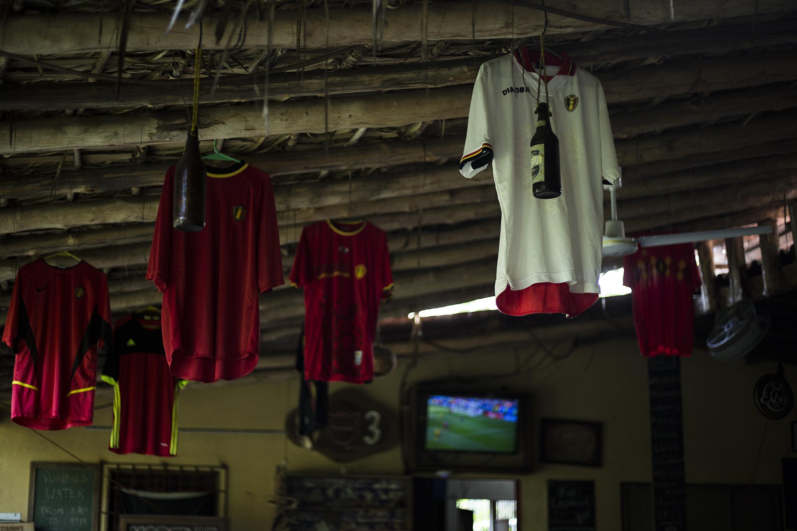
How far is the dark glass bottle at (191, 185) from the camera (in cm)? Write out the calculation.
Endpoints: (193, 127), (190, 232)
True span ≈ 36.0 cm
Apparent span = √((193 - 190)² + (232 - 127)²) = 105 px
Focal length ≈ 870 px
Depth = focal length · true span / apparent span = 870 · 36.0 / 105 = 298.3 cm
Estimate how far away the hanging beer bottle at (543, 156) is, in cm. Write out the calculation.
Endpoints: (542, 102), (547, 199)
True span ≈ 33.6 cm
Apparent span = √((547 - 542)² + (199 - 102)²) = 97 px
Depth = focal length · true span / apparent span = 870 · 33.6 / 97 = 301.4 cm
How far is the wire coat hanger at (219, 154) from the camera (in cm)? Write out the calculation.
Endpoints: (202, 156), (240, 160)
True span ≈ 18.4 cm
Apparent span = √((240 - 202)² + (160 - 156)²) = 38 px
Depth = focal length · true span / apparent span = 870 · 18.4 / 38 = 421.3 cm
